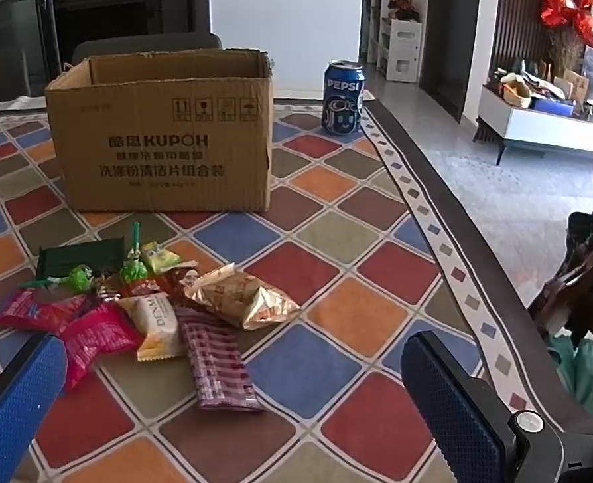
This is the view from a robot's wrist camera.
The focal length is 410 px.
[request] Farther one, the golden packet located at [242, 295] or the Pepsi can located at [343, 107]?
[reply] I'd go with the Pepsi can.
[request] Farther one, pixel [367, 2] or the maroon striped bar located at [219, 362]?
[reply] I'd go with pixel [367, 2].
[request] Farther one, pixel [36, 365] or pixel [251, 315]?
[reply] I'd go with pixel [251, 315].
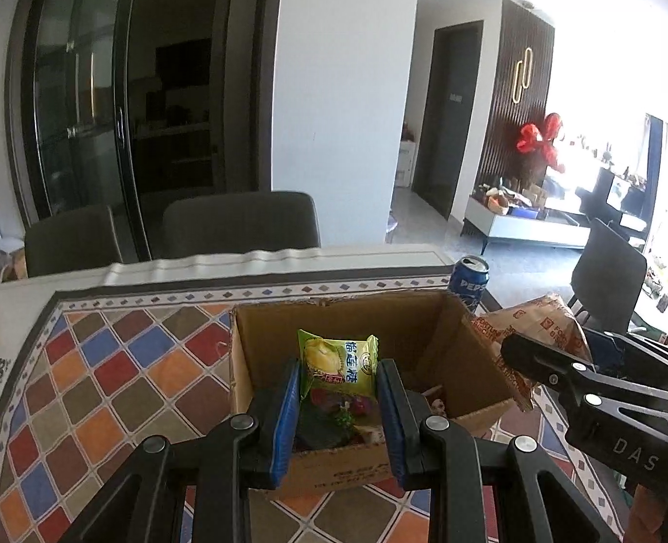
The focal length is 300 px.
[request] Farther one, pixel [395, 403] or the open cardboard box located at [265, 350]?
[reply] I'd go with the open cardboard box located at [265, 350].
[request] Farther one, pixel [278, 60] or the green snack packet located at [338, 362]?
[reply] I'd go with pixel [278, 60].
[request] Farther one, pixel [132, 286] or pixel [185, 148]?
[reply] I'd go with pixel [185, 148].
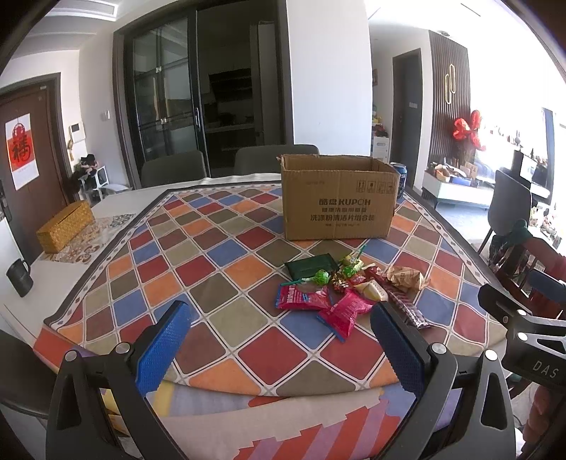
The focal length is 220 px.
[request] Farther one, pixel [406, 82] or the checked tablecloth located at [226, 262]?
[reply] I'd go with pixel [406, 82].
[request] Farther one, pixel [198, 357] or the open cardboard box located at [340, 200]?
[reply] I'd go with the open cardboard box located at [340, 200].
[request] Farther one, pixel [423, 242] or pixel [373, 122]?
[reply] I'd go with pixel [373, 122].
